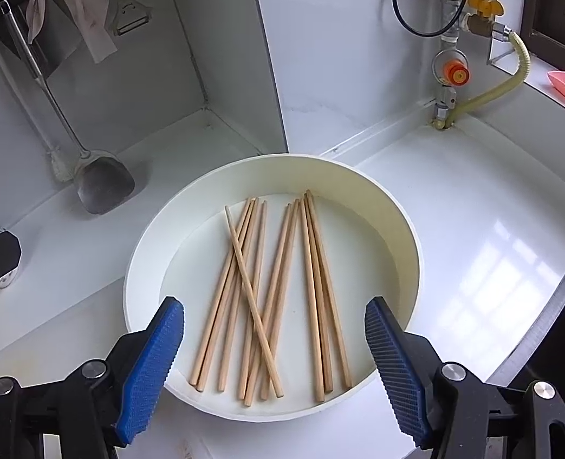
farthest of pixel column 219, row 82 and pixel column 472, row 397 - pixel column 219, row 82
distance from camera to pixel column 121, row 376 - 74 mm
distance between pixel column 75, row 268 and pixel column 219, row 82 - 359 mm
